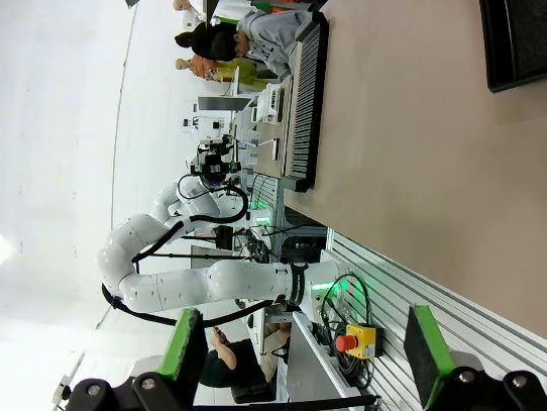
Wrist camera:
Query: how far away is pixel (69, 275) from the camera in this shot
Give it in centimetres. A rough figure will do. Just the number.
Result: 502
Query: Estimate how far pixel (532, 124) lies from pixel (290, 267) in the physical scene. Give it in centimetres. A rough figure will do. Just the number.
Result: 86
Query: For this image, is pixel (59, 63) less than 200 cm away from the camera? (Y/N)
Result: N
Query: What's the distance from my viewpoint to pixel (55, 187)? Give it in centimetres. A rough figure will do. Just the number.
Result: 476
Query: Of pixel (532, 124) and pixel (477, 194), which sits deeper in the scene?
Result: pixel (477, 194)
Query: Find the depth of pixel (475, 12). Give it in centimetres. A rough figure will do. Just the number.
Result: 34
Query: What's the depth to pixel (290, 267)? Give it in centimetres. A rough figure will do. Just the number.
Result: 107
